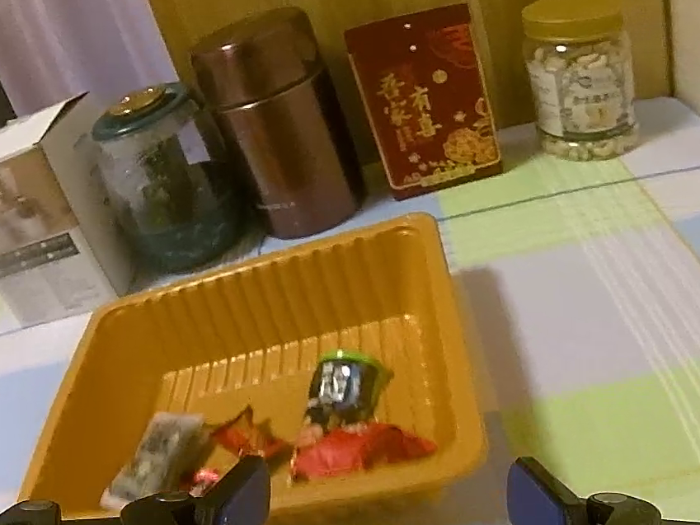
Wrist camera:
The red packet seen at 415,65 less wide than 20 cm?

Yes

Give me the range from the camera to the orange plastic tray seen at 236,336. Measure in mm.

It's about 449 mm away.

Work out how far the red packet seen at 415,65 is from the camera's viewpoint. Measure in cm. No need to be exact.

Roughly 48 cm from the viewpoint.

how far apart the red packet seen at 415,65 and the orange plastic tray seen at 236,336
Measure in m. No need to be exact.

Estimated: 0.26 m.

